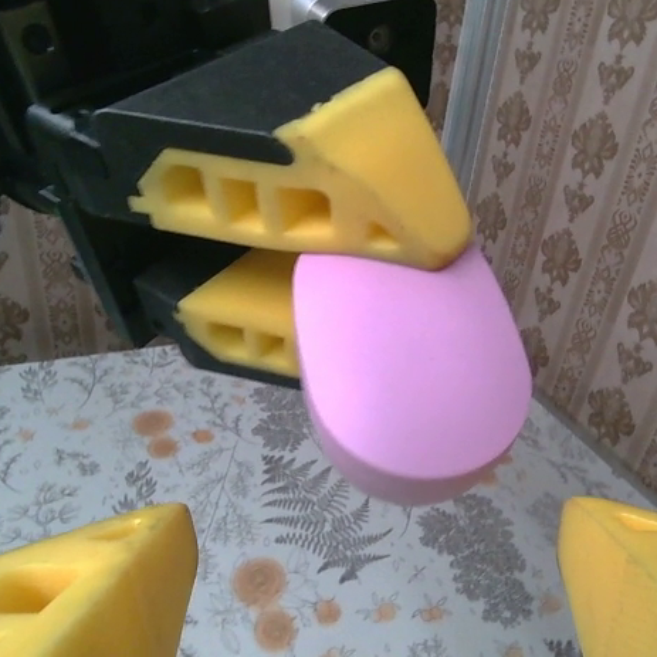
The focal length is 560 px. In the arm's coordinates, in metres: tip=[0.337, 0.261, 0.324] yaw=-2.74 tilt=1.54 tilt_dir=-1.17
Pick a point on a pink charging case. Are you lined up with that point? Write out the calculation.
Pink charging case: pixel (416, 376)
Spot straight below the gripper: (378, 527)
Error right in the image ≈ 0.003 m
Error up in the image ≈ 0.012 m
Image right, in the arm's axes = (cos(yaw), sin(yaw)) = (cos(-2.74), sin(-2.74)) = (-0.920, -0.391)
Image up, in the arm's axes = (-sin(yaw), cos(yaw)) = (0.391, -0.920)
Move = error right × image right + error up × image up = 0.003 × (-0.920, -0.391) + 0.012 × (0.391, -0.920) = (0.002, -0.012) m
Target = tip + move = (0.337, 0.261) + (0.002, -0.012) = (0.339, 0.249) m
Distance to move = √(0.002² + (-0.012)²) = 0.012 m
Lined up (within 0.02 m)? 0.012 < 0.02, so yes
